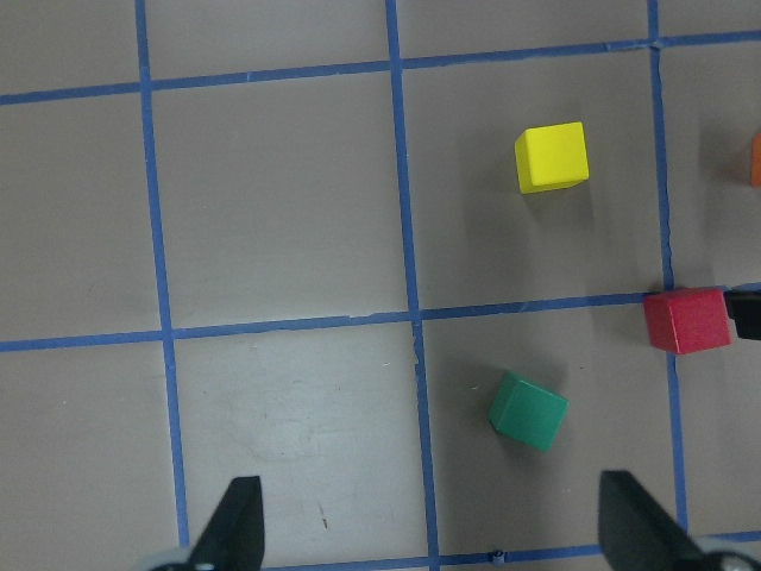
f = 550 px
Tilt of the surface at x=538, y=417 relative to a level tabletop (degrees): 0 degrees
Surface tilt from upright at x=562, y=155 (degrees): 90 degrees
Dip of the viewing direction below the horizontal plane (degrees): 88 degrees
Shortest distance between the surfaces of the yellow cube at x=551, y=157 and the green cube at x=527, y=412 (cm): 16 cm
